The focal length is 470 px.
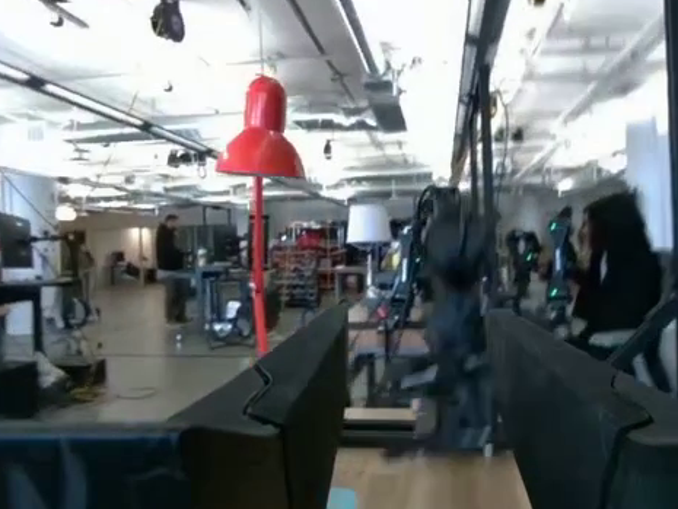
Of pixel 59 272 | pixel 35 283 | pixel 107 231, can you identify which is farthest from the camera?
pixel 107 231

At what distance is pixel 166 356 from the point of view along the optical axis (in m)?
5.421

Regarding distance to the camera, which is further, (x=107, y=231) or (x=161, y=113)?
(x=107, y=231)

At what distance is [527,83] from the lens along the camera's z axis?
453.7 cm

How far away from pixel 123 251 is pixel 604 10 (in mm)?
5363

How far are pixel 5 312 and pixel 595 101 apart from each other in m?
5.498

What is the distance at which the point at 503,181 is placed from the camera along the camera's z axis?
15.777ft

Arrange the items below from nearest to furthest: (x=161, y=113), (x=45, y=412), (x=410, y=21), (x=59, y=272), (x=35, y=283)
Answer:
(x=410, y=21), (x=45, y=412), (x=35, y=283), (x=59, y=272), (x=161, y=113)

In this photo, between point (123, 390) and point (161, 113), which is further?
point (161, 113)

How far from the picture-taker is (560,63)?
4142mm

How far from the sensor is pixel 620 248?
74.73 inches

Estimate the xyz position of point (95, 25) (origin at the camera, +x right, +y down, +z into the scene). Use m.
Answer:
(-1.843, -1.744, 3.753)

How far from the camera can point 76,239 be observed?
5534 millimetres

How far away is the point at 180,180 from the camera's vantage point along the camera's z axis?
5855 millimetres

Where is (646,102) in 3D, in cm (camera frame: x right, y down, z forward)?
(284.5, -140.6, 410.9)

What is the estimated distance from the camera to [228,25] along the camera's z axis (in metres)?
3.782

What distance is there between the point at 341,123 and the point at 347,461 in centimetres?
496.9

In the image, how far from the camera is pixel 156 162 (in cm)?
574.2

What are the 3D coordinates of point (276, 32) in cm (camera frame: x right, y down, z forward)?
(-50.2, -180.4, 389.8)

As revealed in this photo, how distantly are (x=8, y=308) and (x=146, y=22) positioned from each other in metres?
2.447

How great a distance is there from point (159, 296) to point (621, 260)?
17.296 ft

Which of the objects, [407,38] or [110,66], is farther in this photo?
[110,66]

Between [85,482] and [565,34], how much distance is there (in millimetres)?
4467
